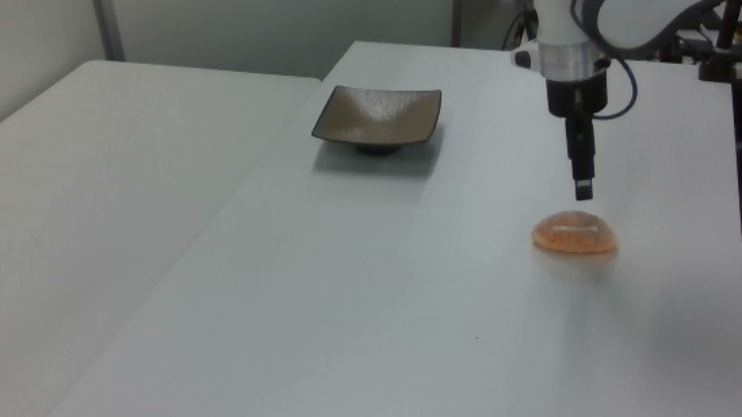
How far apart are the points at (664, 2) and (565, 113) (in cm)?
22.7
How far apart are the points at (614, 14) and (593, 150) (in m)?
0.24
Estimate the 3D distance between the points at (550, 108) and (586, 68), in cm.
8.2
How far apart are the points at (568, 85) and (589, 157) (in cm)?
9.6
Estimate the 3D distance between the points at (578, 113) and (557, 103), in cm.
3.0
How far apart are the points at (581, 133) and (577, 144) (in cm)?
2.0
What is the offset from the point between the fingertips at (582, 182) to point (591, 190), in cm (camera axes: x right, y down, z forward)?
-0.5, 1.6, -4.9
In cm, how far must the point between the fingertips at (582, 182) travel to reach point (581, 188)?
6.0
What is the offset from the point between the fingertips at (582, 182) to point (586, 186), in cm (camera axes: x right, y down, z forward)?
-1.4, 1.1, -5.8
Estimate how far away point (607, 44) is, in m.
0.91
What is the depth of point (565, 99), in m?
1.06
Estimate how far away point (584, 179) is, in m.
1.10
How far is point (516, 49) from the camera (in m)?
1.10
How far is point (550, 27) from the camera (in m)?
1.02
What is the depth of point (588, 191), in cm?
110.7
